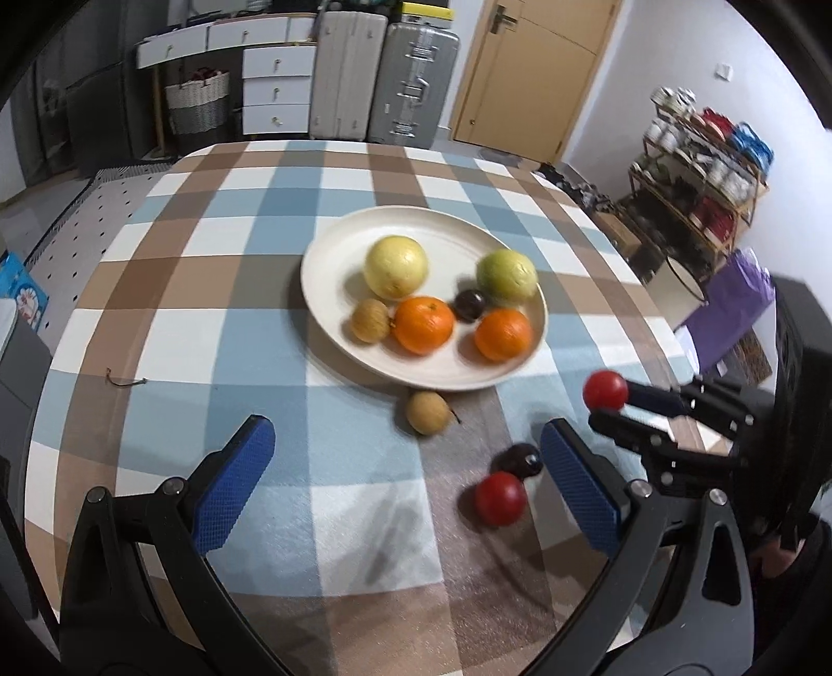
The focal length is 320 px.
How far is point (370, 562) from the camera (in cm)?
13.5
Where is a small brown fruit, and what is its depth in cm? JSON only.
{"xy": [427, 413], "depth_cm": 17.6}
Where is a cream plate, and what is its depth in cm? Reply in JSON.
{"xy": [333, 249], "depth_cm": 25.9}
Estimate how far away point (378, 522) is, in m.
0.151
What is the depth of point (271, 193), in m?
0.330
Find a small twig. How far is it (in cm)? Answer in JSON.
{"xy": [144, 380], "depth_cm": 16.4}
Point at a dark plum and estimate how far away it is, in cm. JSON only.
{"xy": [520, 459], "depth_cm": 17.0}
